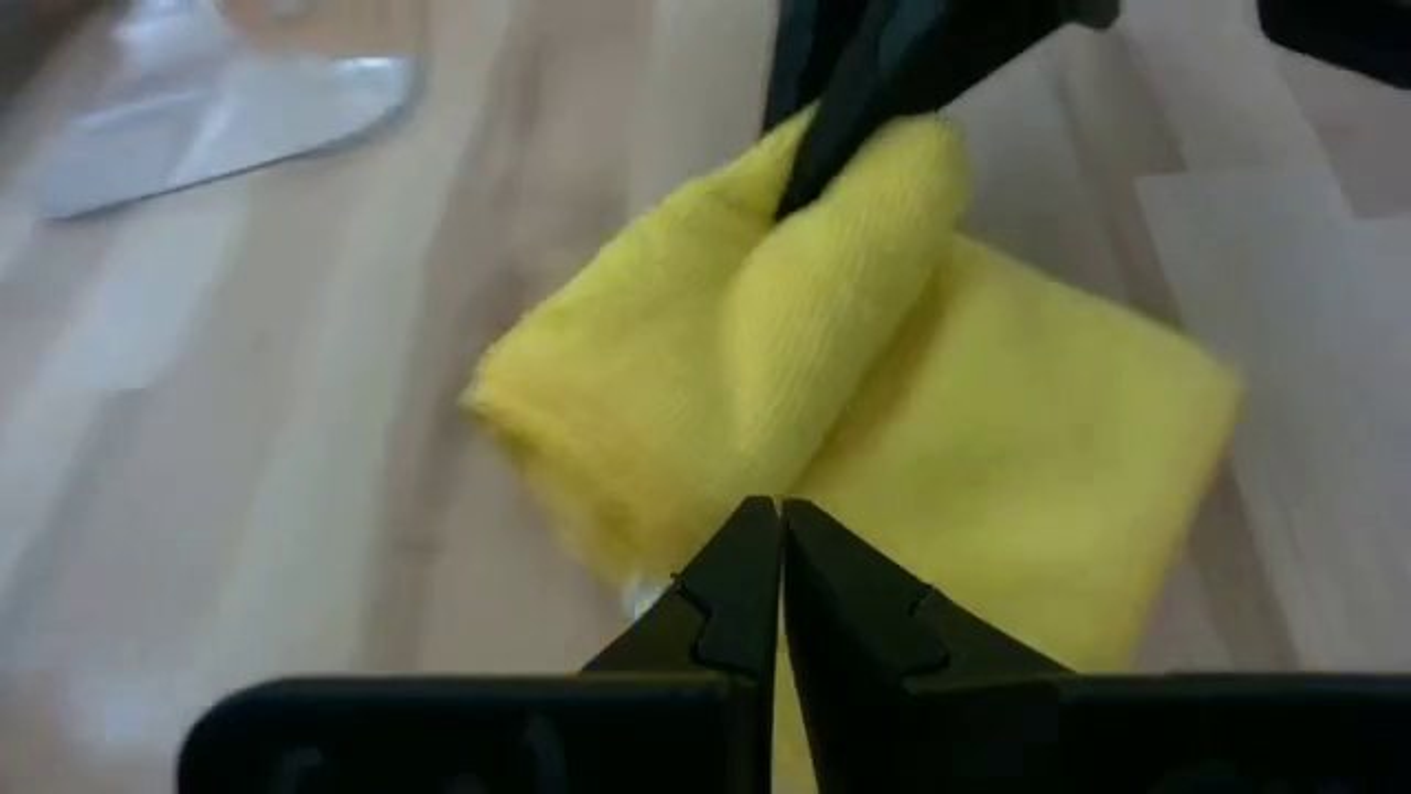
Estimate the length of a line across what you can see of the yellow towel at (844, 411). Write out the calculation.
Physical size ~ 12.1 cm
Edge pixels: (633, 225), (1126, 659)
Size in the image = sqrt((1126 - 633)**2 + (659 - 225)**2) = 657 px
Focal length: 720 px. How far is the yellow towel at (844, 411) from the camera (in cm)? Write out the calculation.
Depth = focal length * physical size / size in the image = 720 * 12.1 / 657 = 13.3 cm
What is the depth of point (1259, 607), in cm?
12.7
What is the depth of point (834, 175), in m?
0.15
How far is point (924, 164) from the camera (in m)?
0.15
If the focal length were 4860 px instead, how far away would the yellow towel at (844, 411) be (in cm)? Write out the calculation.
Depth = focal length * physical size / size in the image = 4860 * 12.1 / 657 = 89.5 cm
